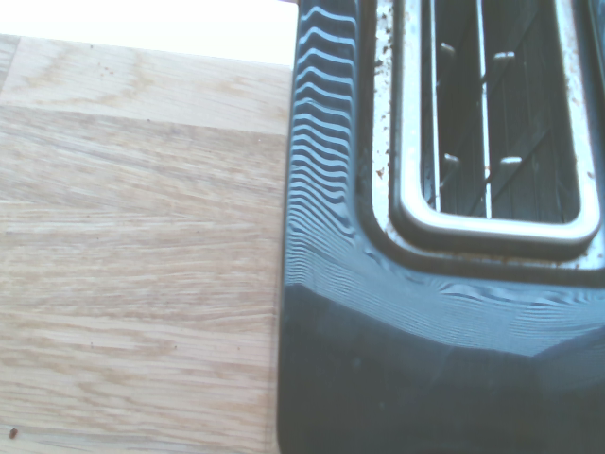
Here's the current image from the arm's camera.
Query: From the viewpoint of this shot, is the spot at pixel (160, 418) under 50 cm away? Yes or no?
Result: yes
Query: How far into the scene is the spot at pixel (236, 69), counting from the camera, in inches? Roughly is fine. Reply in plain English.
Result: The distance between the lens and the spot at pixel (236, 69) is 12 in.
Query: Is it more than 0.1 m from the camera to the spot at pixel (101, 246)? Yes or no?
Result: yes
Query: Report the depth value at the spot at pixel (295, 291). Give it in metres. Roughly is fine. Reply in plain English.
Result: The spot at pixel (295, 291) is at a depth of 0.10 m.
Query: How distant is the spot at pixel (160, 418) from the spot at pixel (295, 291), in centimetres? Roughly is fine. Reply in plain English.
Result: Between the spot at pixel (295, 291) and the spot at pixel (160, 418), the distance is 16 cm.
